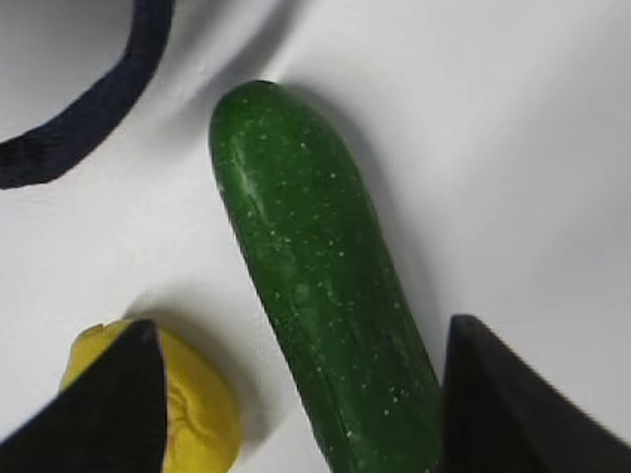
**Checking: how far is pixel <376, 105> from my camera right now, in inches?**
9.2

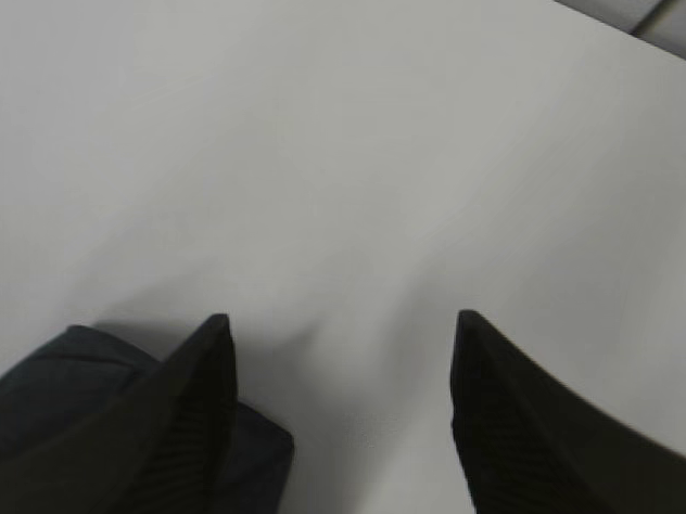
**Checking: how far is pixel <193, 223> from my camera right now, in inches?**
12.3

